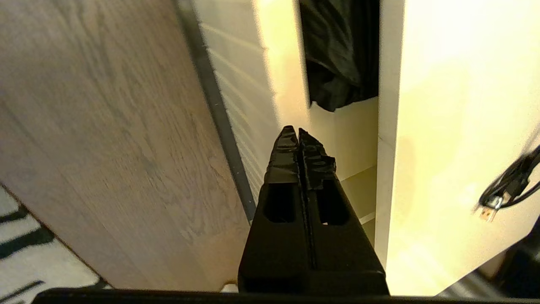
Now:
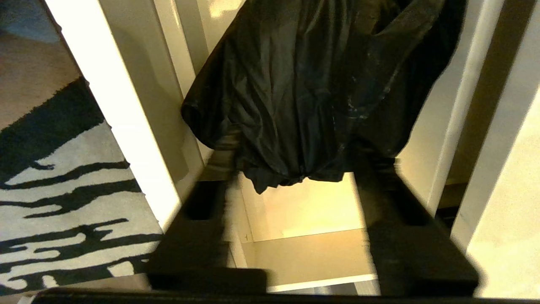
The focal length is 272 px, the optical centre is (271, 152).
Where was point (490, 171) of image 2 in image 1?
[391, 75]
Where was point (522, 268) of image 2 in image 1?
[441, 175]
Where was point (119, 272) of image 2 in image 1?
out of view
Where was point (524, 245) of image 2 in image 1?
[436, 150]
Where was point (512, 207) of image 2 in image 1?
[418, 110]
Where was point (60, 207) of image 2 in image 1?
out of view
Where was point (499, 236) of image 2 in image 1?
[415, 144]
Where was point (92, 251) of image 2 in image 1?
out of view
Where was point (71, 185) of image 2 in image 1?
out of view
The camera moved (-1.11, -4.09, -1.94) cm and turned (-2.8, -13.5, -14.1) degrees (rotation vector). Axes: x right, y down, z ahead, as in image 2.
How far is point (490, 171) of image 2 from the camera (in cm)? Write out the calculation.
Same point in image 1: (391, 75)
Lens distortion: small
Corrected for the turn = (391, 75) rotated by (2.8, 13.5, 14.1) degrees = (501, 93)
Disparity in y = 93 - 171 = -78 px
Pixels from centre = 93 - 152 = -59 px
Depth = (focal length × move down - pixels from centre × move ahead) / disparity = (272 × (-4.09) - (-59) × (-1.94)) / (-78) = (-1112.48 - 114.46) / (-78) = -1226.94 / (-78) = 15.7 cm
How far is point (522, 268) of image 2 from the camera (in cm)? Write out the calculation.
Same point in image 1: (441, 175)
Lens distortion: small
Corrected for the turn = (441, 175) rotated by (2.8, 13.5, 14.1) degrees = (533, 223)
Disparity in y = 223 - 268 = -45 px
Pixels from centre = 223 - 152 = 71 px
Depth = (focal length × move down - pixels from centre × move ahead) / disparity = (272 × (-4.09) - 71 × (-1.94)) / (-45) = (-1112.48 - (-137.74)) / (-45) = -974.74 / (-45) = 21.7 cm
